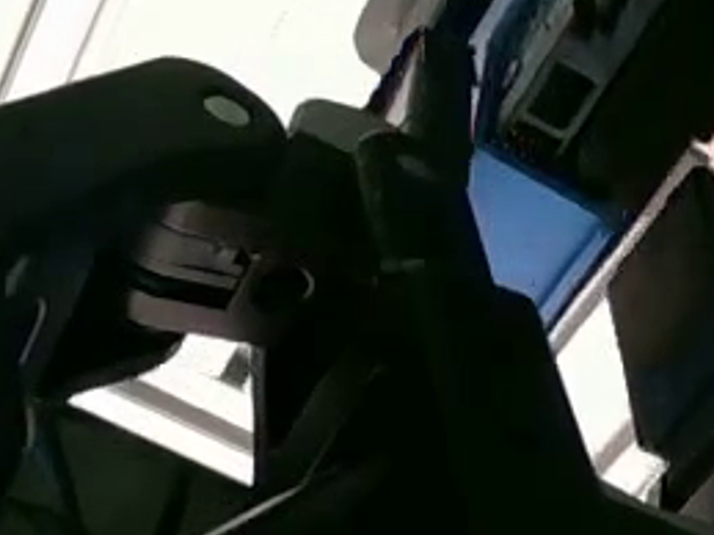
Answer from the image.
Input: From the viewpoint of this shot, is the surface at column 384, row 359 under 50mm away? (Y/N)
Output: N.
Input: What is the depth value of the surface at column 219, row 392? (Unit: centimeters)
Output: 36.9cm or so.
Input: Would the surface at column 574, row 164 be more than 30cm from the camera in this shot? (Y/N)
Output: N.
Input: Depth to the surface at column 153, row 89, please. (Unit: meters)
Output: That's 0.108m.
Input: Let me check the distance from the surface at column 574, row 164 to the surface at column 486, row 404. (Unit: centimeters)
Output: roughly 6.0cm
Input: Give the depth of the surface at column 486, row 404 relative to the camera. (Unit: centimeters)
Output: 8.5cm.
